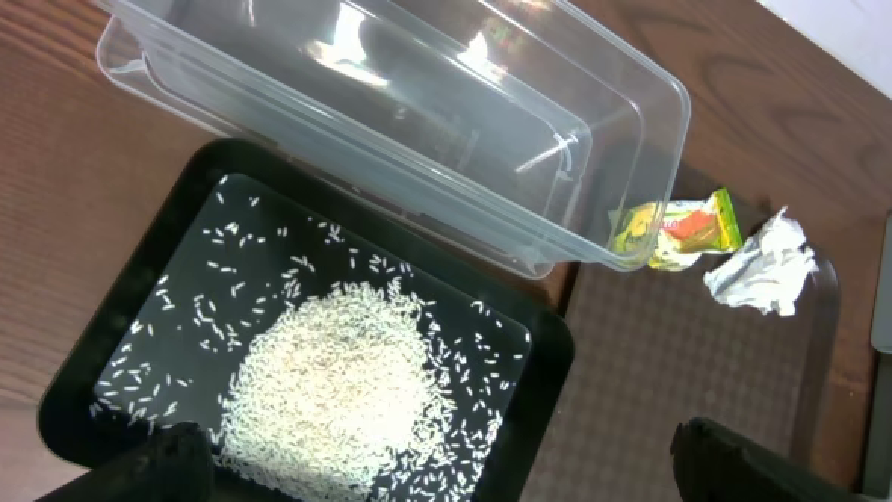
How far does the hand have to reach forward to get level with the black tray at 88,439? 12.7 centimetres
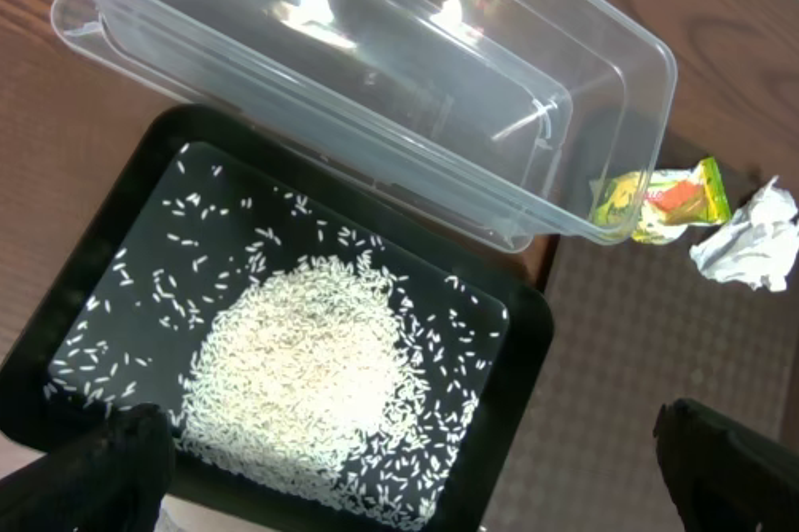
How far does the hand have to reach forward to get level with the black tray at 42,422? 12.6 centimetres
